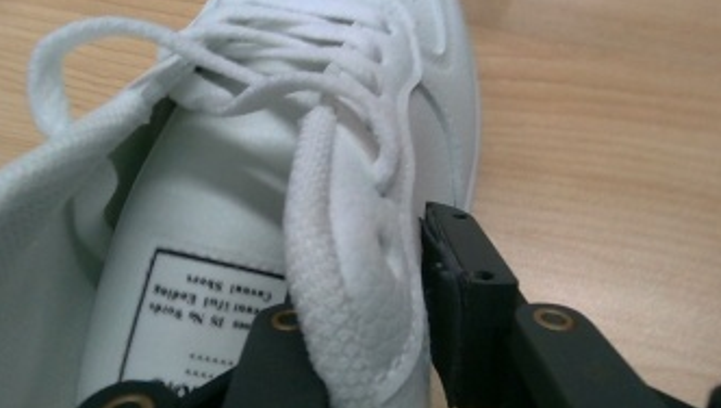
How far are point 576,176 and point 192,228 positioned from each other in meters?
0.146

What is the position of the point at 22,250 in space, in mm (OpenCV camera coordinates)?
(-58, 8, 79)

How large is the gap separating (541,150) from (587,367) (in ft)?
0.460

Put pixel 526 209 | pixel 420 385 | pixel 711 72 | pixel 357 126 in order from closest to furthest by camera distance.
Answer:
pixel 420 385 < pixel 357 126 < pixel 526 209 < pixel 711 72

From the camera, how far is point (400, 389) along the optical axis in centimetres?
6.7

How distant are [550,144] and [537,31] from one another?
6.2 centimetres

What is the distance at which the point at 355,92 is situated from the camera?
99mm

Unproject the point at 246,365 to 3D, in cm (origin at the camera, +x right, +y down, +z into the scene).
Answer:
(-1.6, 2.3, 6.5)

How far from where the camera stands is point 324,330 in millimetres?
66

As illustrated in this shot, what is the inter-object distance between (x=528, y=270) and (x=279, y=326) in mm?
117

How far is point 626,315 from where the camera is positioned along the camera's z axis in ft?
0.518

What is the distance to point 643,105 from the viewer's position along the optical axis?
19.7 centimetres

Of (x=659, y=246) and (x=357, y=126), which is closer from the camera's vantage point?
(x=357, y=126)

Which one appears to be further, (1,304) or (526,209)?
(526,209)

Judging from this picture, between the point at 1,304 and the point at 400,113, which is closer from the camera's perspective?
the point at 1,304

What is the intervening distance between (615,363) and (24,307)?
0.315 feet

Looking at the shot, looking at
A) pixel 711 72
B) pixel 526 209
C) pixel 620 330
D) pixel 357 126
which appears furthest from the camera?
pixel 711 72

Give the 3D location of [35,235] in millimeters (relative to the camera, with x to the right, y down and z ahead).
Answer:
(-57, 6, 81)

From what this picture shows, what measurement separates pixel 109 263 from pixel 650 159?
0.622ft

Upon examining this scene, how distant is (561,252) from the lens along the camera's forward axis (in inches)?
6.68

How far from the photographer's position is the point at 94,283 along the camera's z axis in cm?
10.2

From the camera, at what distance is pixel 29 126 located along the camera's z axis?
0.683ft

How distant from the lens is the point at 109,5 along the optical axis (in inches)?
9.55
